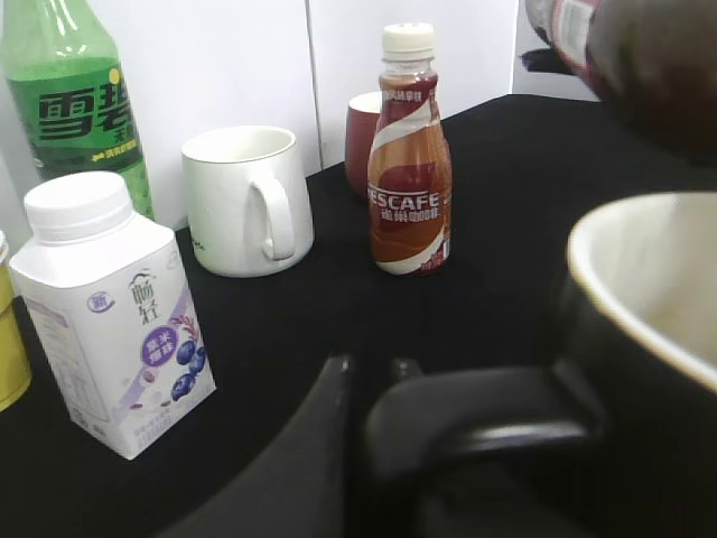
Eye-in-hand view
If you stretched a string from the white mug near x=241, y=196 straight to the brown coffee bottle near x=410, y=167, how long would it be? Roughly is fine. Write numbers in words. eleven centimetres
Does pixel x=369, y=288 sit beyond the 15 centimetres mark from the camera? (Y/N) Y
Estimate the distance that separates the reddish mug near x=361, y=133 and the white milk carton near x=106, y=309. Roughly is fine. Write numbers in words. thirty-one centimetres
Calculate the distance from pixel x=82, y=451 to pixel x=369, y=288. Roughly is fine. Write numbers in words. nineteen centimetres
